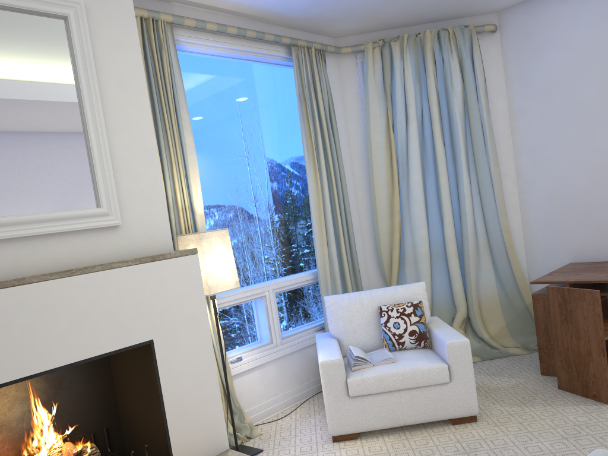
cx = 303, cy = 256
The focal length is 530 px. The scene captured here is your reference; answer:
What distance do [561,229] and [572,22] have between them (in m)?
1.42

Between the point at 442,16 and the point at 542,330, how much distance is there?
7.63ft

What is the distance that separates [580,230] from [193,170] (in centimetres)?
273

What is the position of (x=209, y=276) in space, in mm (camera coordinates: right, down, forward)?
(-467, 102, 2591)

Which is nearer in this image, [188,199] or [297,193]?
[188,199]

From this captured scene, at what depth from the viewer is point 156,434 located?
234 centimetres

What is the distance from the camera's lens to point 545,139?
381cm

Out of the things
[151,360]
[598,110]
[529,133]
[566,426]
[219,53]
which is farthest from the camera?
[529,133]

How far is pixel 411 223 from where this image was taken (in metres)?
3.94

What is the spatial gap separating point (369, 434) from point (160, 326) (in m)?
1.29

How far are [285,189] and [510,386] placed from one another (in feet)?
6.27

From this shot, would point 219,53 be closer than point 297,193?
Yes

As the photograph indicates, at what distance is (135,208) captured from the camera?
233 centimetres

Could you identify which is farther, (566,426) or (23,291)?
(566,426)

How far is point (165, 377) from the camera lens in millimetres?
2275

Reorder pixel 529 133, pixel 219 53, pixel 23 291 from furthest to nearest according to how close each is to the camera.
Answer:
pixel 529 133 → pixel 219 53 → pixel 23 291

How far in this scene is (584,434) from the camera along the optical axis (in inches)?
97.4

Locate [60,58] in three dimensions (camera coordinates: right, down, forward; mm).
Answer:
(-981, -798, 2121)

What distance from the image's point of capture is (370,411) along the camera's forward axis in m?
2.76

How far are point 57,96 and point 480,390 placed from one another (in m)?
2.77

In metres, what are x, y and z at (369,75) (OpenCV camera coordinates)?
(0.48, -1.34, 3.88)

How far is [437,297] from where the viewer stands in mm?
3995

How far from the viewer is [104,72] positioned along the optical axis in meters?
2.26
